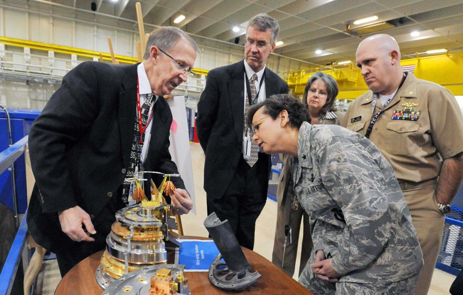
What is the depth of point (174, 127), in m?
2.42
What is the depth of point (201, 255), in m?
1.20
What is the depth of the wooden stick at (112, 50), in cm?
259.1
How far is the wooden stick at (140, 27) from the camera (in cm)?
205.9
